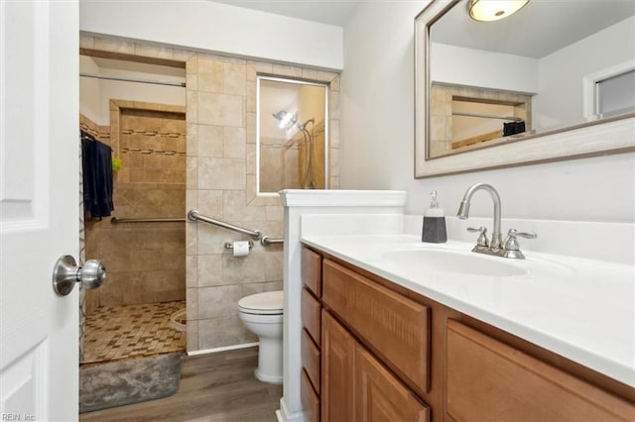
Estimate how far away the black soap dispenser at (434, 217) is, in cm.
116.6
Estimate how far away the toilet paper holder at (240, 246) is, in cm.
214.8
